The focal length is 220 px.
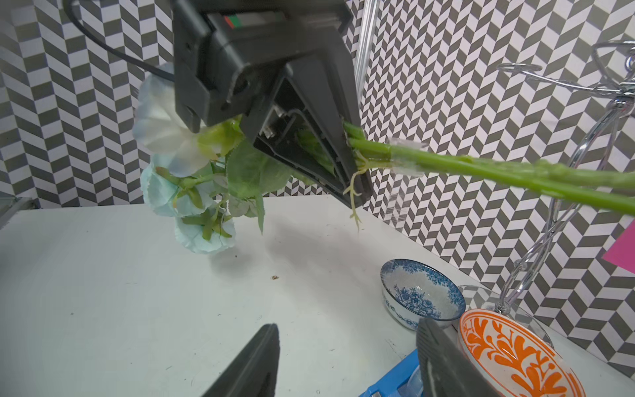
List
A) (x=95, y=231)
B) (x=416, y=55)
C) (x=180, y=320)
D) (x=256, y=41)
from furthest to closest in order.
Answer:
(x=416, y=55) > (x=95, y=231) > (x=180, y=320) > (x=256, y=41)

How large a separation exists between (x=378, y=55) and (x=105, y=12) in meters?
0.602

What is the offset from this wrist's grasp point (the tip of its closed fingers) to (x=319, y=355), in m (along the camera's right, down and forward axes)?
(-0.016, 0.111, 0.163)

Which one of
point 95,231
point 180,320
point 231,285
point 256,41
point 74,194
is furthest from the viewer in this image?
point 74,194

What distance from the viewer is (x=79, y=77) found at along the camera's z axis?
15.37 inches

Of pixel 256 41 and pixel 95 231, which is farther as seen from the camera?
pixel 95 231

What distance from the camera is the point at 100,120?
42.1cm

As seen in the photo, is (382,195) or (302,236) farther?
(382,195)

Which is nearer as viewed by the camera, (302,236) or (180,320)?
(180,320)

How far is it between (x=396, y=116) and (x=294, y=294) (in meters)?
0.513

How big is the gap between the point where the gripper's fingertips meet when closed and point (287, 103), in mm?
104

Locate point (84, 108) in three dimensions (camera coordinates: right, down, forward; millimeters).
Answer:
(-455, -168, 405)

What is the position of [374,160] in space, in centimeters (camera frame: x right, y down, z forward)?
(2.3, -2.3, 12.1)

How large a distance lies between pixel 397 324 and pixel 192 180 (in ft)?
1.038

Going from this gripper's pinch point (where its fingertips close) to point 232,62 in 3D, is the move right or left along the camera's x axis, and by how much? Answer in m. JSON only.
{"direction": "left", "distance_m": 0.039}

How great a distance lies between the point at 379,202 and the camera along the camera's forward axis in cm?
67.7

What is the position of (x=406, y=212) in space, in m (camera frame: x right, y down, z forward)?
(0.200, 0.015, 0.606)

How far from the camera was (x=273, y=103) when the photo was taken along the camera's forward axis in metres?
0.114

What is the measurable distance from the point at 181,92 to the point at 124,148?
1.623 ft

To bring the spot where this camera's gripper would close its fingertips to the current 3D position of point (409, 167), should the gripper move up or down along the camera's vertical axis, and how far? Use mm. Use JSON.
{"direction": "up", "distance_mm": 68}

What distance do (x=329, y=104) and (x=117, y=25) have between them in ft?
1.727

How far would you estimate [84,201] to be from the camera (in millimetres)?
450

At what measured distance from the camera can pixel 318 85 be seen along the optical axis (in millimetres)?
111

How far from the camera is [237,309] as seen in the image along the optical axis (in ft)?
0.946

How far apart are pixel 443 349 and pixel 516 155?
1.617ft

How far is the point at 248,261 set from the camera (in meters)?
0.378

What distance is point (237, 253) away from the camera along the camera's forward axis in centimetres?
39.1
